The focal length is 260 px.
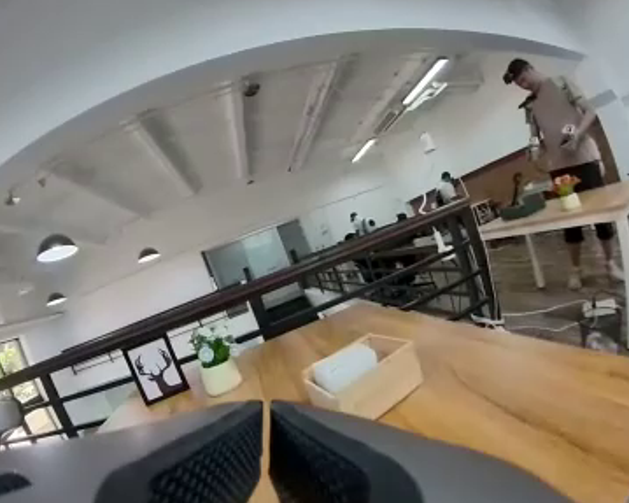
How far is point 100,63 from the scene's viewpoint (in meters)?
1.027

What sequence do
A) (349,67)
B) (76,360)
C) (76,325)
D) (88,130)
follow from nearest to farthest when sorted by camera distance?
(76,360), (88,130), (349,67), (76,325)

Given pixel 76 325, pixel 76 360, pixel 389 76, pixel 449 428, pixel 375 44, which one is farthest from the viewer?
pixel 76 325

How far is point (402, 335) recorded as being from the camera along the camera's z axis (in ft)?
2.169

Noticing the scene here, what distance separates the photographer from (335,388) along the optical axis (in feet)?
1.188

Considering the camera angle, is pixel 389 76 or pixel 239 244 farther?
pixel 239 244

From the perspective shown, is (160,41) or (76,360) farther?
(160,41)

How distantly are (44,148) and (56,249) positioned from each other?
6.729 ft

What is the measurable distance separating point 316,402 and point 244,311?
17.043ft

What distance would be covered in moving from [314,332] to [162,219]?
612.4cm

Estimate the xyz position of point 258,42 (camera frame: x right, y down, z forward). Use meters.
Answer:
(-0.260, -1.155, 1.238)

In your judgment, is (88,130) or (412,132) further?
(412,132)

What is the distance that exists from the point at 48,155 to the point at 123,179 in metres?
3.636

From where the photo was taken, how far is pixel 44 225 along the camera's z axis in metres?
3.353

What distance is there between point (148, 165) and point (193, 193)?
5.894 ft

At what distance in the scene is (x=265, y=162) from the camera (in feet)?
19.787

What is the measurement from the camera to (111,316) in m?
5.102

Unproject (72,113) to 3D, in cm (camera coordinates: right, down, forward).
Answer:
(-124.3, -78.2, 96.9)

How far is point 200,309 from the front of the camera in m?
1.086

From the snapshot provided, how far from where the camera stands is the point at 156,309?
17.966 ft

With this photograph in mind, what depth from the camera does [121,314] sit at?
5190mm

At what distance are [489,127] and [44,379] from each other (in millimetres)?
6115

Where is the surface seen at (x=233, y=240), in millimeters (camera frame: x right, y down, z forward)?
(-1965, -273, 6281)
